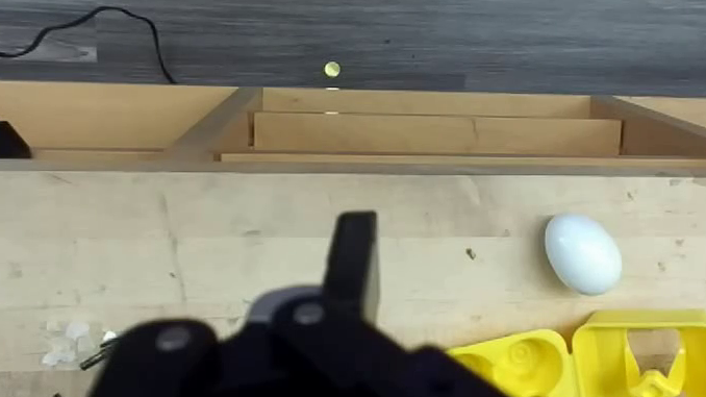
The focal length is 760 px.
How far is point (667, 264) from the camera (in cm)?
56.6
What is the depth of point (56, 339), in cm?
51.5
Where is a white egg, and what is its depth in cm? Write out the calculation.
Pixel: (579, 244)
Opposite edges: (550, 222), (612, 284)
Size in pixels = √((612 - 550)² + (284 - 222)²) = 88 px
Actual size ≈ 6.0 cm
Distance from the camera = focal length × actual size / size in pixels = 760 × 6.0 / 88 = 51.8 cm
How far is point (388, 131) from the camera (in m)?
1.311
